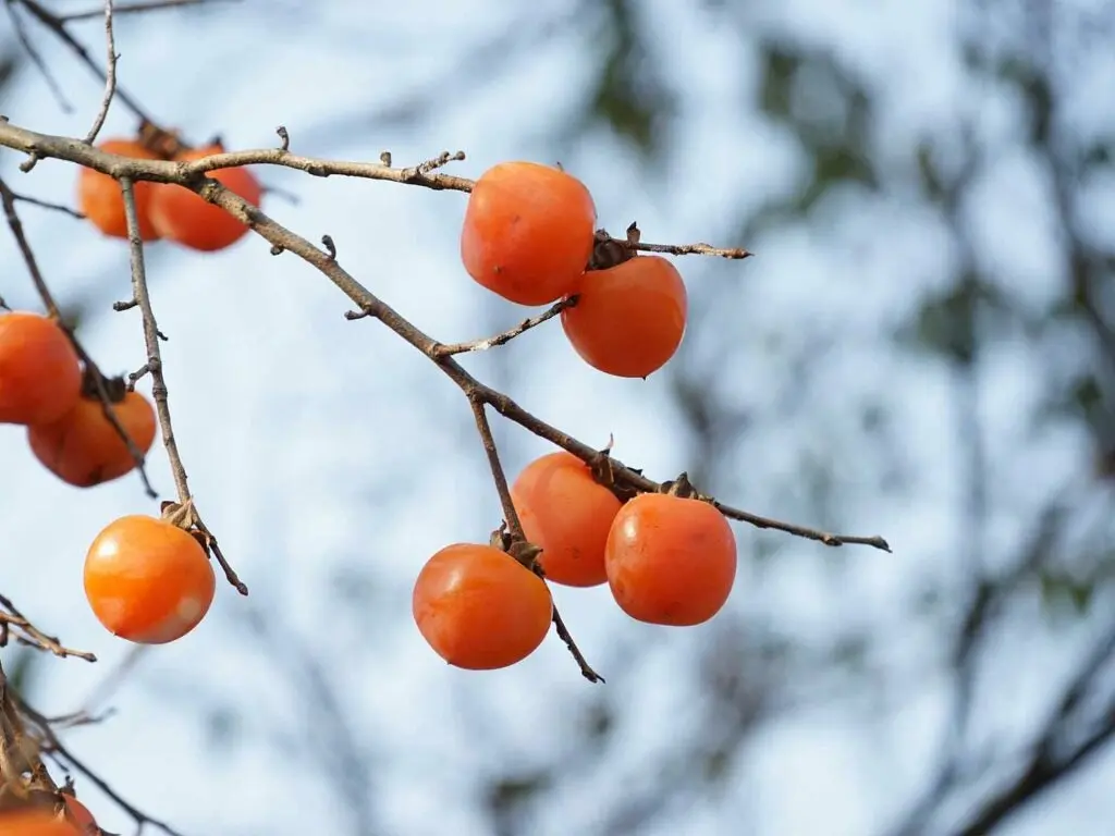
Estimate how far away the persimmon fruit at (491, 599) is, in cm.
233.8
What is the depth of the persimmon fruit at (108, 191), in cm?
271.9
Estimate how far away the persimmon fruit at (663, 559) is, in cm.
235.4
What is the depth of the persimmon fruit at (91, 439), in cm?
257.9
